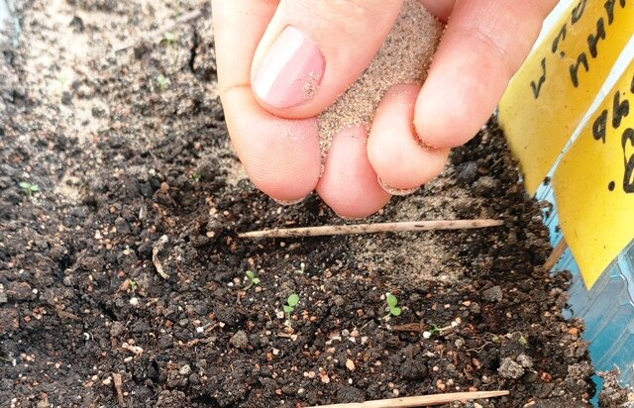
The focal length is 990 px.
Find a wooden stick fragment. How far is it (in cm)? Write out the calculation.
Pixel: (374, 228)
Endpoints: (238, 236), (503, 222)
Apparent size = √((503 − 238)² + (236 − 222)²) = 265 px
True size ≈ 6.4 cm
Depth = focal length × true size ÷ apparent size = 990 × 6.4 ÷ 265 = 23.9 cm
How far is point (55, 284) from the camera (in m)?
0.230
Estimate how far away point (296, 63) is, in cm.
19.2
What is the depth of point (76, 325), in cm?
22.6
